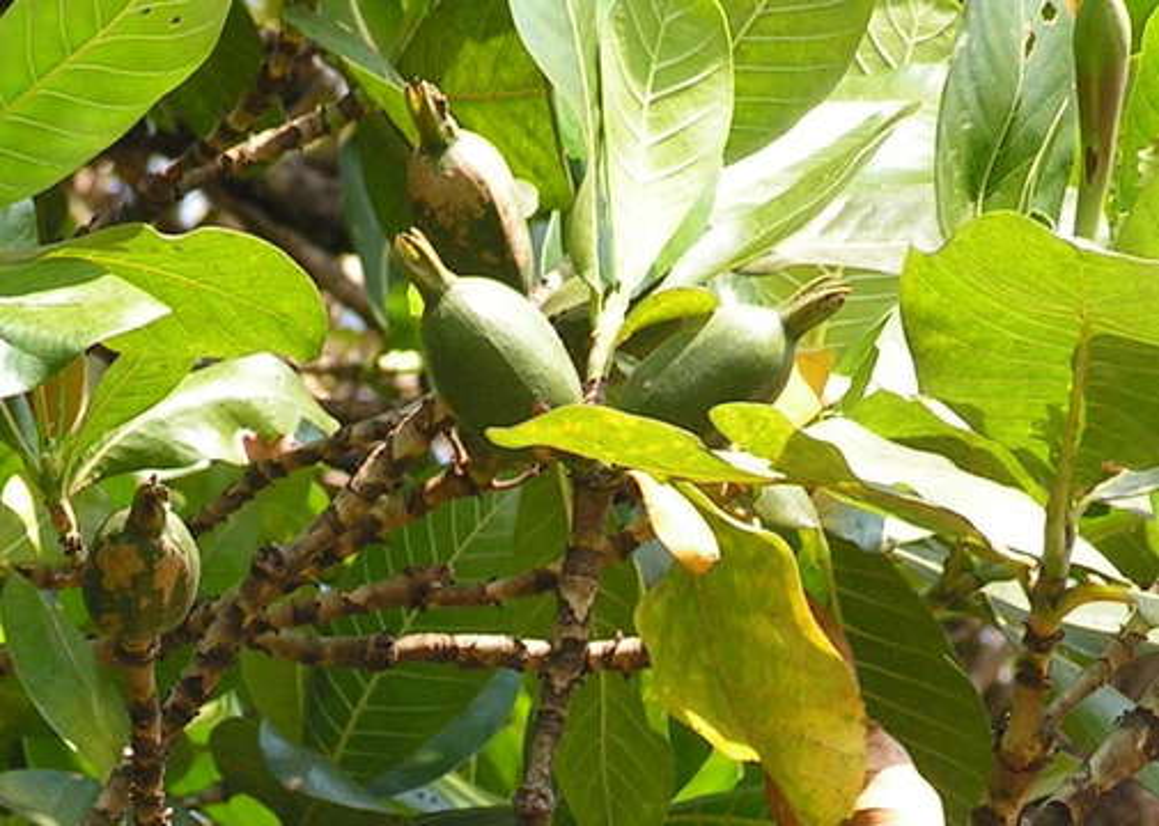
Prompt: What is the true 3D distance from the green leaf located at (891, 478) to the green unripe fruit located at (726, 359)?
Response: 0.077 m.

Prompt: how big is the green unripe fruit located at (726, 359) lengthwise
Response: 0.086 m.

Prompt: Out of the twig located at (444, 650) and the yellowing leaf located at (678, 524), which one is the farther away?
Response: The twig.

Prompt: What depth would a depth sensor at the camera report for the green unripe fruit located at (726, 359)?
Response: 1.180 m.

Prompt: What's the end-to-end length of the twig located at (444, 650)?
Response: 0.151 m.

Prompt: In this picture, how far from the camera is the green leaf located at (891, 478)?
Response: 1.140 m.

